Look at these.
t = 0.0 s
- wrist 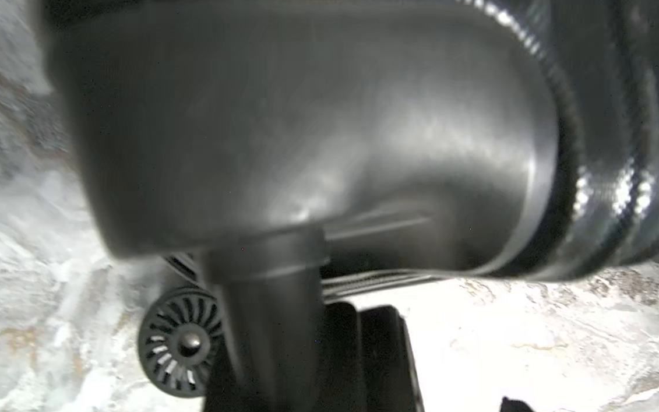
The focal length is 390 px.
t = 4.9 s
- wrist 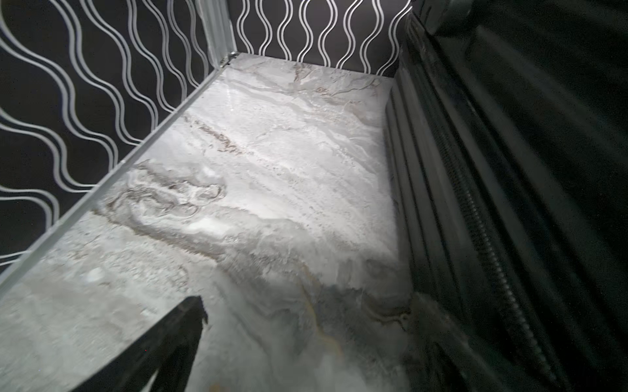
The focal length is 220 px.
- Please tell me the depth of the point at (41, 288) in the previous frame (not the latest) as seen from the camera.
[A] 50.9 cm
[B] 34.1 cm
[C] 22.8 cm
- [C]
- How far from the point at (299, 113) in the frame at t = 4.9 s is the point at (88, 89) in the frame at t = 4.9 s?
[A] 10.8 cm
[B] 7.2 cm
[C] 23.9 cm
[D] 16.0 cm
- [C]
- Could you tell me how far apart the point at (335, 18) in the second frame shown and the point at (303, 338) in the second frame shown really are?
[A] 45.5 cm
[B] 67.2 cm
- [A]
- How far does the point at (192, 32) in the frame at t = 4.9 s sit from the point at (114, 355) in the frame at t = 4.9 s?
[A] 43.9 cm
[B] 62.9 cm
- [A]
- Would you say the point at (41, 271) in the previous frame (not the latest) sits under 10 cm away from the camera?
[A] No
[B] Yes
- [A]
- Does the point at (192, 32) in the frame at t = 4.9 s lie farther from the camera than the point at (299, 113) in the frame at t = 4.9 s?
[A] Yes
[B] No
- [A]
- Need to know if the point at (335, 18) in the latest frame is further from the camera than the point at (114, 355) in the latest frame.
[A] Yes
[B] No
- [A]
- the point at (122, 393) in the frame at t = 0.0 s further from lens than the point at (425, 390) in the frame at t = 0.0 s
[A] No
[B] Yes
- [A]
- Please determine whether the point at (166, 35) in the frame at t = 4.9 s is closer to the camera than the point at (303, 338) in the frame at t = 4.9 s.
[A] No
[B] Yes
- [A]
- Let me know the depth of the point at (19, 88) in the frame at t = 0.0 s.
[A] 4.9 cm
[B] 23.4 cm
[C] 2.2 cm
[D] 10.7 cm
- [B]
